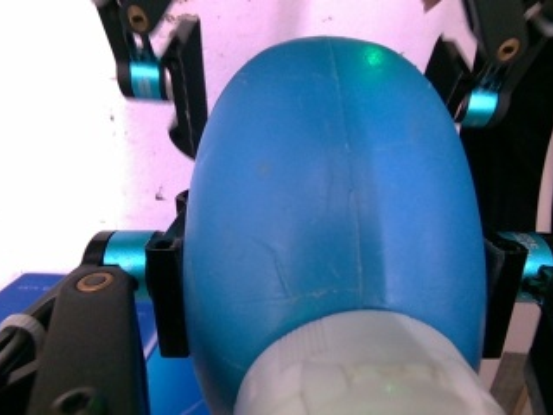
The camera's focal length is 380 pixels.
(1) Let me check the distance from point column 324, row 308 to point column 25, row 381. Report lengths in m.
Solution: 0.052
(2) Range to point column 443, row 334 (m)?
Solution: 0.065
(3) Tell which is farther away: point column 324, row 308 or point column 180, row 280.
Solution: point column 180, row 280
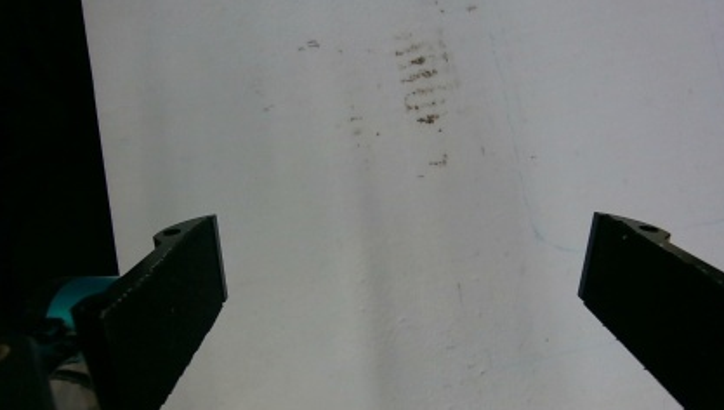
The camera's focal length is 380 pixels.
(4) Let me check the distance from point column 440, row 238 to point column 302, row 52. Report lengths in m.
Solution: 0.171
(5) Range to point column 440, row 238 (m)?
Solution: 0.278
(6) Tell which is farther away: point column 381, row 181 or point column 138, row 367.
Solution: point column 381, row 181
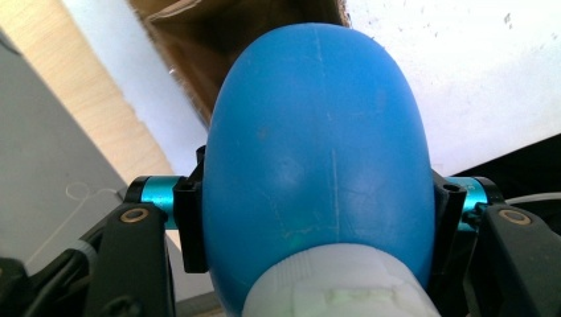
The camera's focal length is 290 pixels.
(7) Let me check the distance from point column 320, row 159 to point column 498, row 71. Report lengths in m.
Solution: 0.356
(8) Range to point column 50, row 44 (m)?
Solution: 0.300
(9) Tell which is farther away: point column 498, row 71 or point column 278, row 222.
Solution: point column 498, row 71
